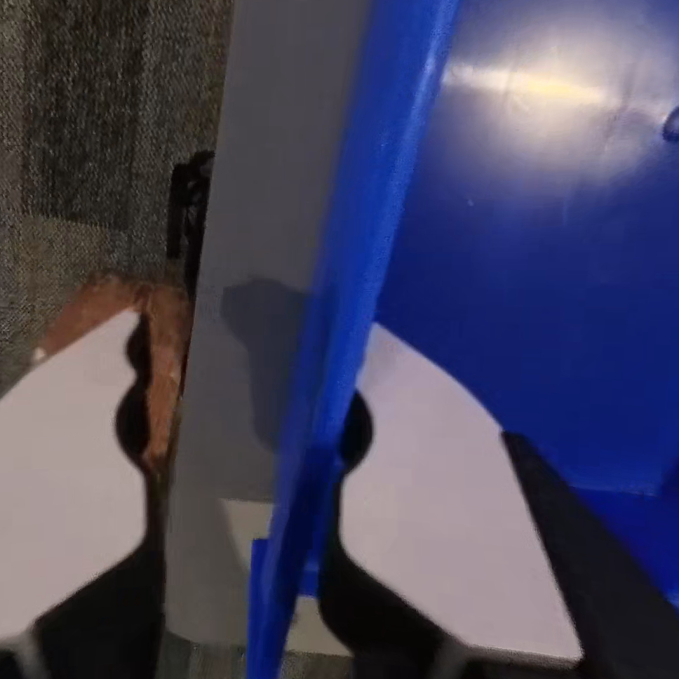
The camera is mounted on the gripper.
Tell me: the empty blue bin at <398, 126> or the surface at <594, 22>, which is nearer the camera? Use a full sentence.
From the camera's viewpoint, the closer of the empty blue bin at <398, 126> and the surface at <594, 22> is the empty blue bin at <398, 126>.
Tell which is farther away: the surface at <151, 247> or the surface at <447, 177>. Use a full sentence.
Of the surface at <151, 247> and the surface at <447, 177>, the more remote from the camera is the surface at <151, 247>.
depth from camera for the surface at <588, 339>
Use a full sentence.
In camera coordinates, the surface at <588, 339> has a depth of 21.8cm.
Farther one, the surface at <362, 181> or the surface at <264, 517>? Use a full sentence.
Depth comparison of the surface at <362, 181> and the surface at <264, 517>: the farther is the surface at <264, 517>.
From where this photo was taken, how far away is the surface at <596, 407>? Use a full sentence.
The distance between the camera and the surface at <596, 407> comes out to 23.1cm.
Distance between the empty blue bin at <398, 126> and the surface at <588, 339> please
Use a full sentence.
Measured point to point, the empty blue bin at <398, 126> and the surface at <588, 339> are 16.3cm apart.
